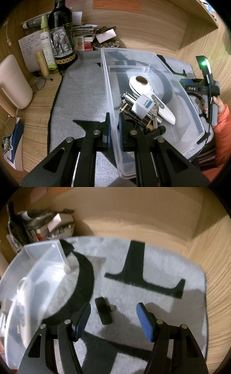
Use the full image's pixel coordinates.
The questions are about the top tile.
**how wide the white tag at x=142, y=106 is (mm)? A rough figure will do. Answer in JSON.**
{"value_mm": 28}

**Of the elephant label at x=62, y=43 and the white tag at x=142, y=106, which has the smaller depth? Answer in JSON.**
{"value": "white tag"}

